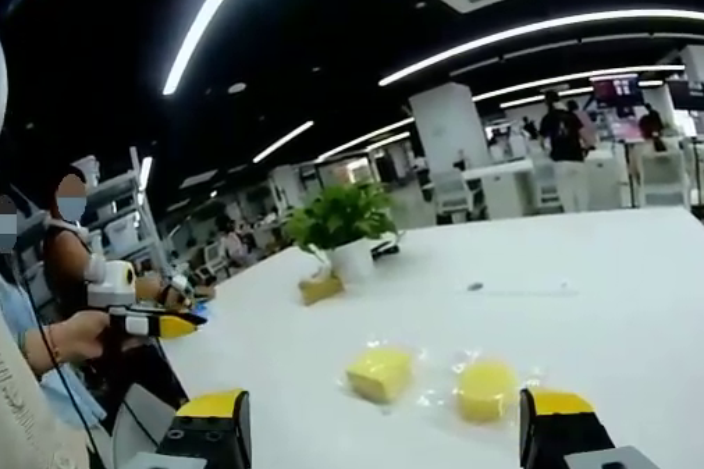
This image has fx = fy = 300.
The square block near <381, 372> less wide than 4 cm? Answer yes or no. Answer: No.
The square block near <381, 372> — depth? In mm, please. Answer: 421
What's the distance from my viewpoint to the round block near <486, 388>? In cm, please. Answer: 32.4
